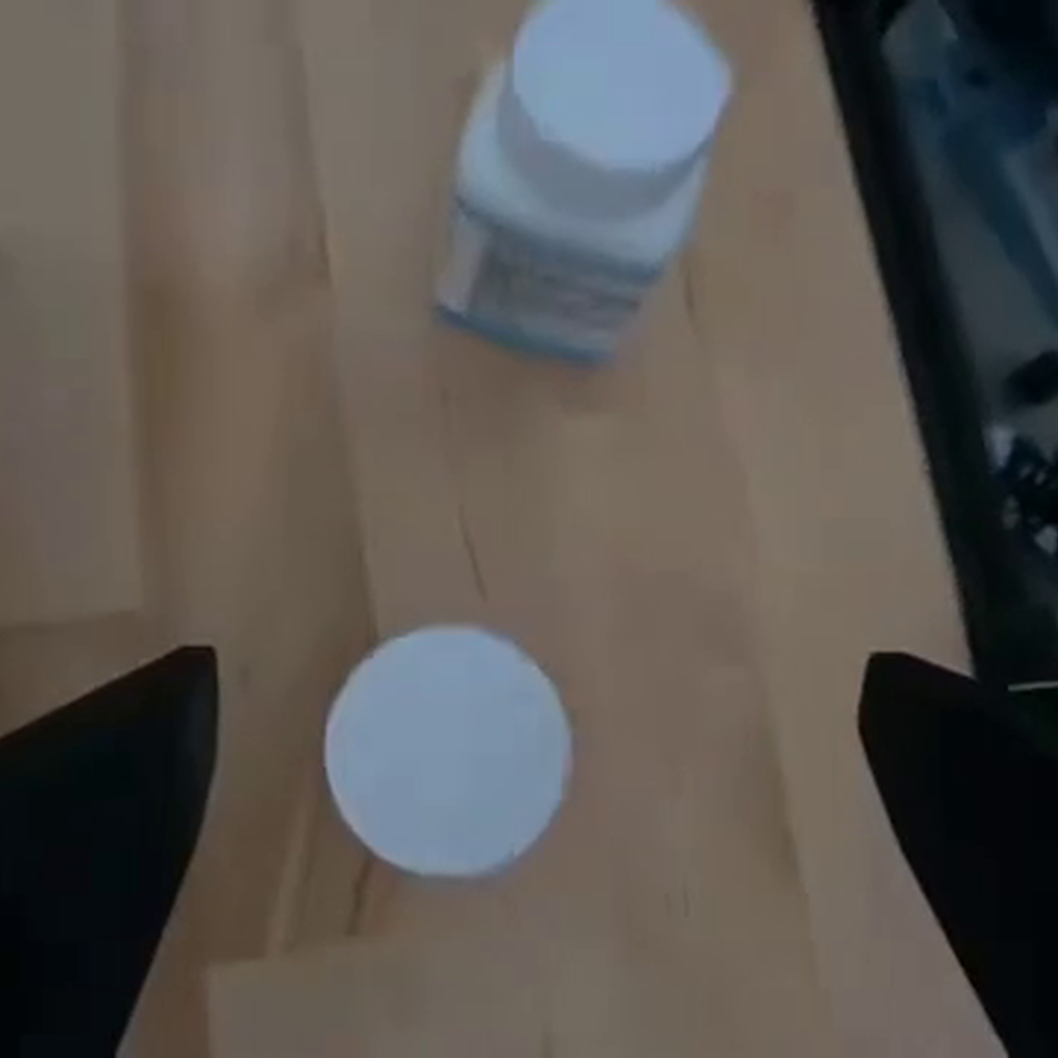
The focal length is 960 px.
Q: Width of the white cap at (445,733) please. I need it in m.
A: 0.036 m
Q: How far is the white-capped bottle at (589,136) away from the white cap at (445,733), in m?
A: 0.104 m
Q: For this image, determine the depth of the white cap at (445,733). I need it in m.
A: 0.144 m
